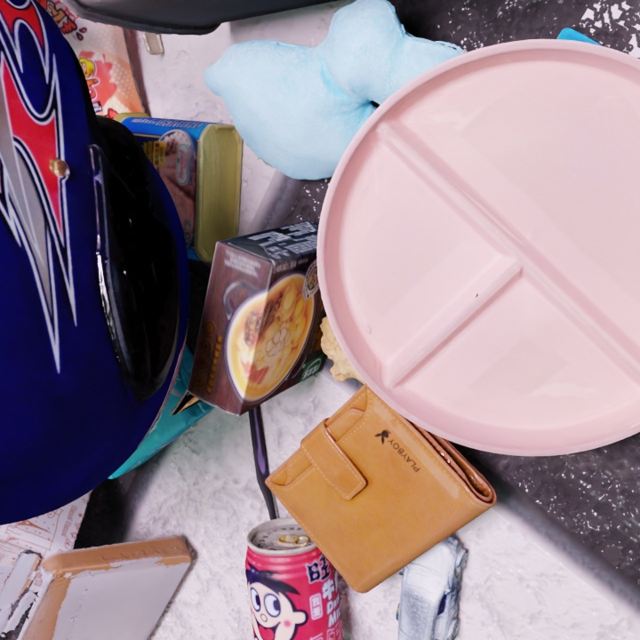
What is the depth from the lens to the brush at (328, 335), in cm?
49.5
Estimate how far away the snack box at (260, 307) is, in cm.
53.7
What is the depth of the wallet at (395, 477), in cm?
53.4
